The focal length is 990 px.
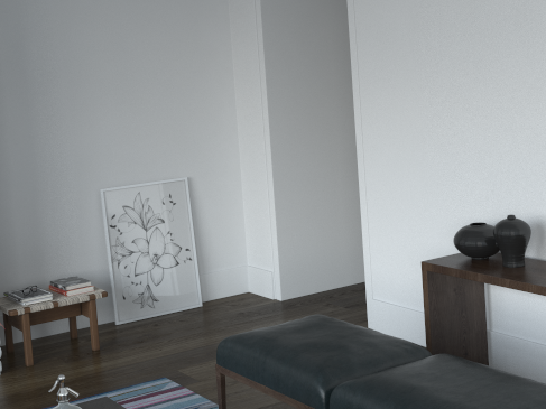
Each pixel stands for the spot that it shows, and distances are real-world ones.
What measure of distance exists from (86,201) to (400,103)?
2.20 m

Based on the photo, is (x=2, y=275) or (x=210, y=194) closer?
(x=2, y=275)

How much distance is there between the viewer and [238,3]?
677cm

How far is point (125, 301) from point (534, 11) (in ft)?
10.8

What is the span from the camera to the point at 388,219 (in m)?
5.73

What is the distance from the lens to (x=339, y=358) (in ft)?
13.1

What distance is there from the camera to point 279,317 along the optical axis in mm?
6421

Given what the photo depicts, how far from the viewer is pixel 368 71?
5684 millimetres

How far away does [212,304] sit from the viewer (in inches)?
271

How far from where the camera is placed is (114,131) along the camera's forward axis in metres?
6.49

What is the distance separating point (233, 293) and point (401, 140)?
6.87 ft

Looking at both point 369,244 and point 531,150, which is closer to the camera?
point 531,150

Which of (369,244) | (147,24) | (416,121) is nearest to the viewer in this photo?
(416,121)

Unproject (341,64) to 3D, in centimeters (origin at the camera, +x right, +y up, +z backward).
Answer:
(48, 99, -695)

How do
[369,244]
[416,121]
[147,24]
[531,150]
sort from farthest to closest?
[147,24] > [369,244] > [416,121] > [531,150]

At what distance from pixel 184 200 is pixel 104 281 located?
2.51 feet

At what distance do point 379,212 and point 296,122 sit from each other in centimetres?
125

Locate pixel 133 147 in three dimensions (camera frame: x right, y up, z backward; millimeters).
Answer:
(-923, 380, -6577)

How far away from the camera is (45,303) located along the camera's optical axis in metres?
5.79

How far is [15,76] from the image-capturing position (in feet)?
20.0

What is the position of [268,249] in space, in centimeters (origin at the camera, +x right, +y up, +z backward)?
(-3, -30, -688)

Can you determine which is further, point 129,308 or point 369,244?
point 129,308

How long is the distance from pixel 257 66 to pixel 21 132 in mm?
1622
